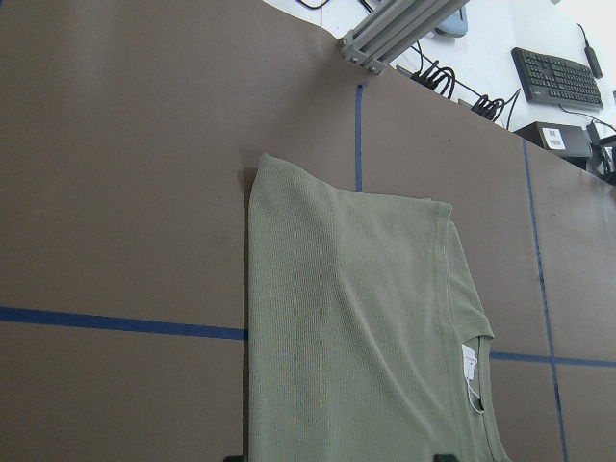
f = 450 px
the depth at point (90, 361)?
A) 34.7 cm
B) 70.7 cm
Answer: A) 34.7 cm
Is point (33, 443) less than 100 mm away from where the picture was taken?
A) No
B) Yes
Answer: A) No
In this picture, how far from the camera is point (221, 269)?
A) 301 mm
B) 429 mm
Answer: B) 429 mm
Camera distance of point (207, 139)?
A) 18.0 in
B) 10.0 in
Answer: A) 18.0 in
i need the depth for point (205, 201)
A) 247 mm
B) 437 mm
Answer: B) 437 mm
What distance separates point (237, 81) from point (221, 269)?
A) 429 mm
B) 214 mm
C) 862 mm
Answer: B) 214 mm
